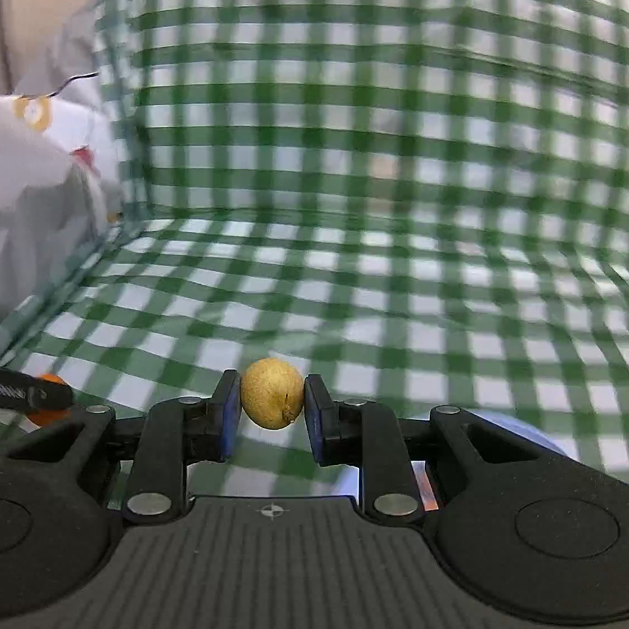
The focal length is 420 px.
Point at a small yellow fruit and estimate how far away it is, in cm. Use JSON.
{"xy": [272, 395], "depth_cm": 13.0}
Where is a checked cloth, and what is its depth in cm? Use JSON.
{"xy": [424, 168], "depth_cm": 48.7}
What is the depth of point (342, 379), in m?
0.35
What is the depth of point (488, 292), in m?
0.42
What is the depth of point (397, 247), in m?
0.49
